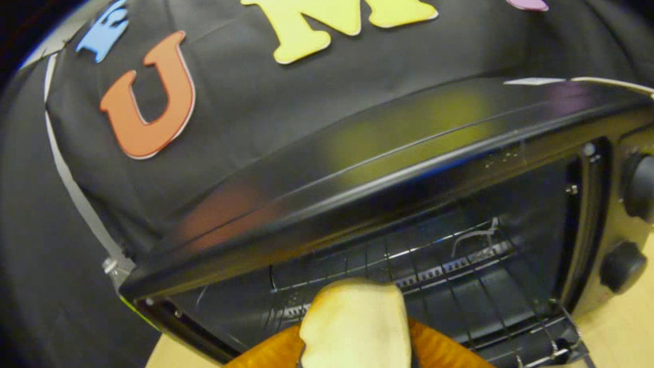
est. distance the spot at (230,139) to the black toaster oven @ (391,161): 46.3 cm
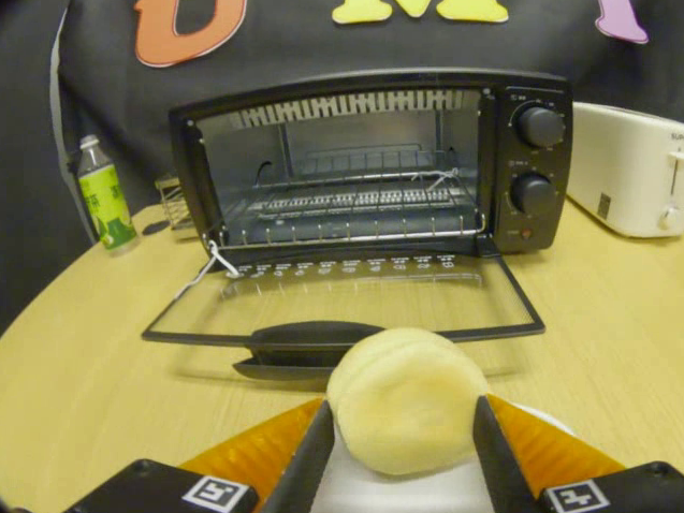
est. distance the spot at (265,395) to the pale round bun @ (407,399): 11.4 cm
